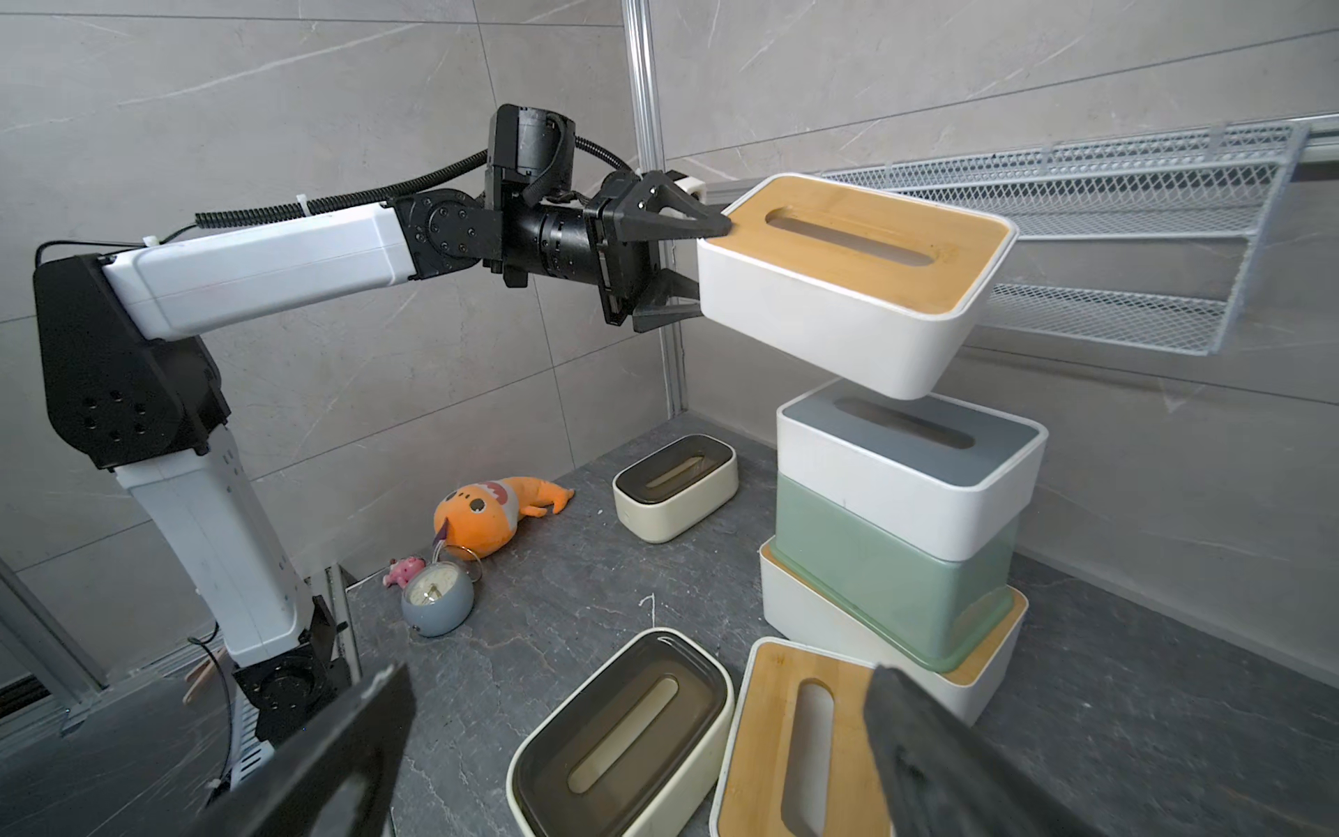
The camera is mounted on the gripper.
1. Range to the held bamboo-lid box near <834, 319> (cm)?
28.6 cm.
2. What's the distance to the grey-blue lid box near <905, 471> from the camera position (cm)?
34.0 cm.
3. How wide does the held bamboo-lid box near <834, 319> measure (cm)?
16.8 cm.
4. If I drew a straight line from the held bamboo-lid box near <834, 319> to the grey-blue lid box near <905, 471>, how long would it be (cm)?
13.0 cm.
